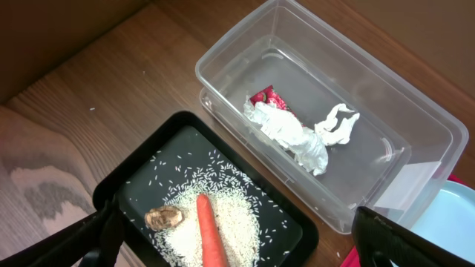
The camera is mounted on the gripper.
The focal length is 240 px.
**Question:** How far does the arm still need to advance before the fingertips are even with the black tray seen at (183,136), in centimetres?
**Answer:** Something like 27.8 centimetres.

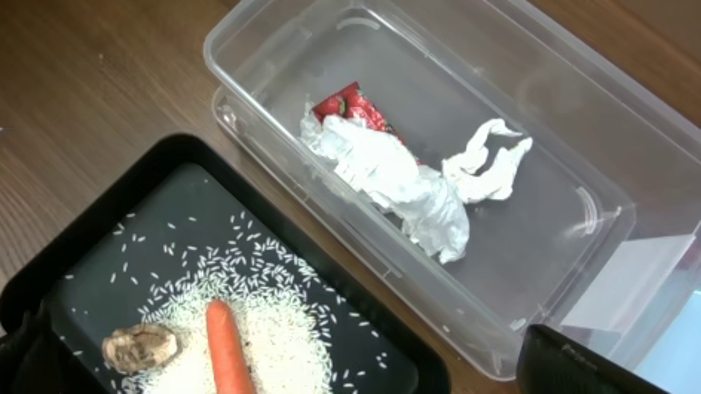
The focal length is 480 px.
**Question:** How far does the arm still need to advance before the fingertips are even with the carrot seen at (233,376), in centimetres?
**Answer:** Something like 16.4 centimetres.

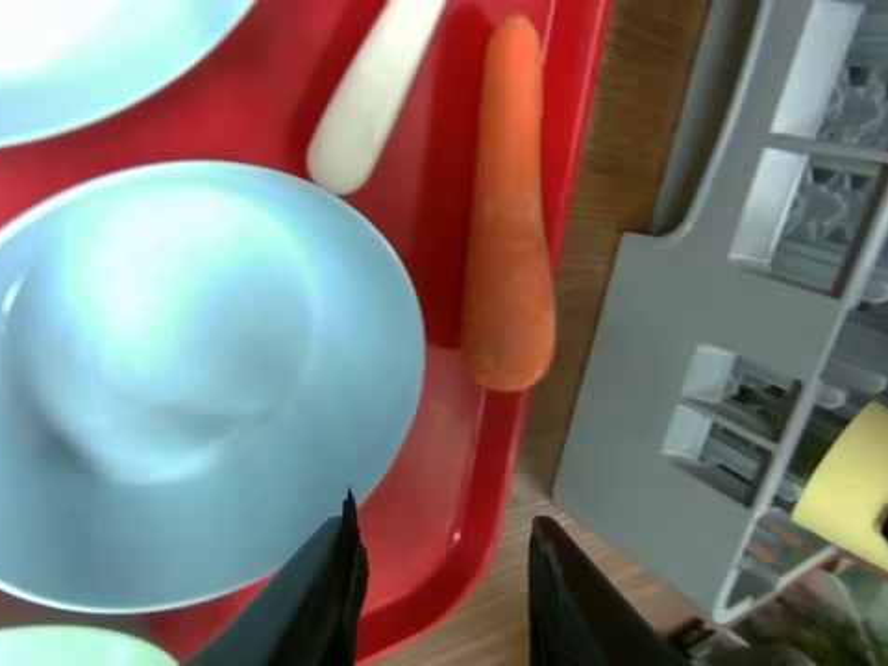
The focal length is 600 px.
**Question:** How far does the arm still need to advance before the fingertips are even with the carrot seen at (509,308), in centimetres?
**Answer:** Something like 12.9 centimetres.

